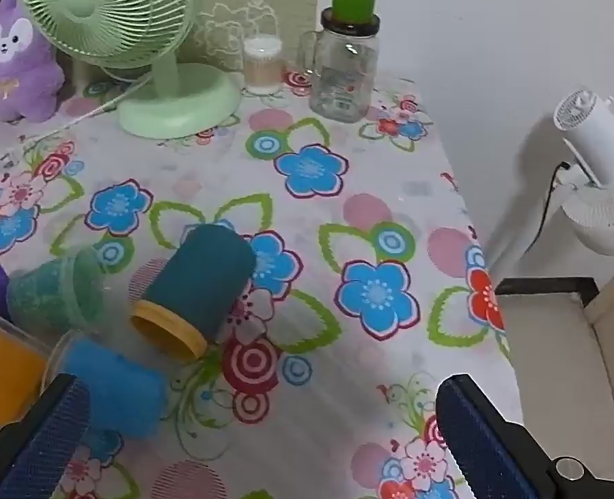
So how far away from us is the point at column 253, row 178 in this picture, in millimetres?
469 millimetres.

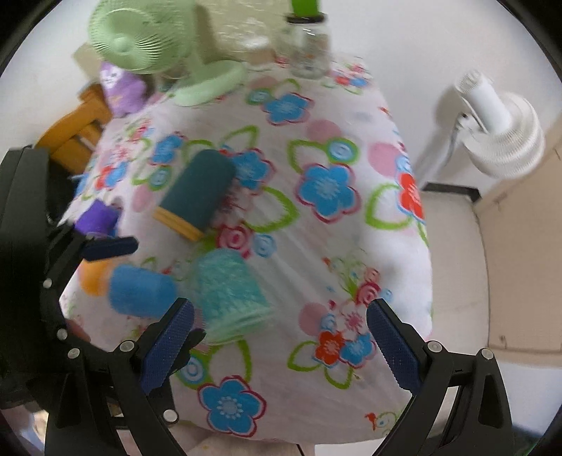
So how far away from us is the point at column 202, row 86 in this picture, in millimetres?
352 millimetres.

